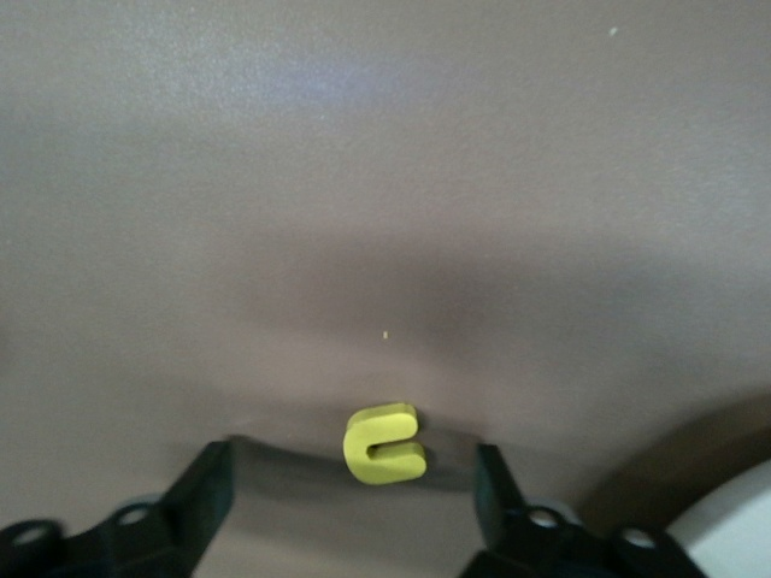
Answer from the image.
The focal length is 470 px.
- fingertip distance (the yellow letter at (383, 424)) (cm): 3.1
